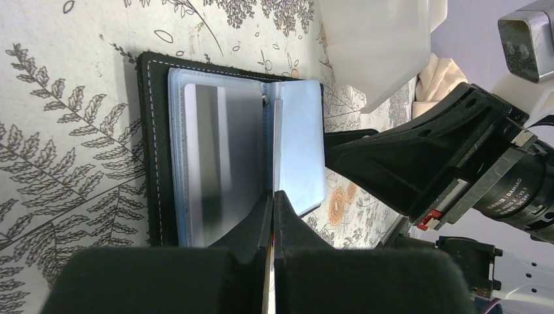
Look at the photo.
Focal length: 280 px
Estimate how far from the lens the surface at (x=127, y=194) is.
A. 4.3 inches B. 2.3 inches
A. 4.3 inches
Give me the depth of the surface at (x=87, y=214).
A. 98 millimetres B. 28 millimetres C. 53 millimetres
A. 98 millimetres
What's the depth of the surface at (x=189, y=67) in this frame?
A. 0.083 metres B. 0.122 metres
B. 0.122 metres
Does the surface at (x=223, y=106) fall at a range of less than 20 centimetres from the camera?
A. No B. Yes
B. Yes
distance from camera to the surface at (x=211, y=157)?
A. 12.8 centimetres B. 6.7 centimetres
A. 12.8 centimetres
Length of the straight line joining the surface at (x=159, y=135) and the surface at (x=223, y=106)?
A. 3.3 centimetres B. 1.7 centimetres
A. 3.3 centimetres
